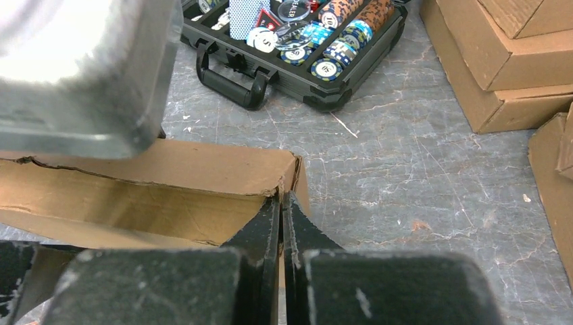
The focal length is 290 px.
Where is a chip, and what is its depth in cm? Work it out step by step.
Pixel: (325, 69)
Edges: (311, 69), (342, 69)
Size in the image = 342 - 311 = 31 px
Physical size ~ 4.1 cm
Depth = focal length * physical size / size in the image = 290 * 4.1 / 31 = 38.4 cm
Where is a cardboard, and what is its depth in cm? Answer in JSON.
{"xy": [502, 110], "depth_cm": 32.3}
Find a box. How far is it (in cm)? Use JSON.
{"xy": [528, 18], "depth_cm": 27.3}
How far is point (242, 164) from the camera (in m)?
0.16
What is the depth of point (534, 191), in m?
0.33
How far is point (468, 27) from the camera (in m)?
0.34
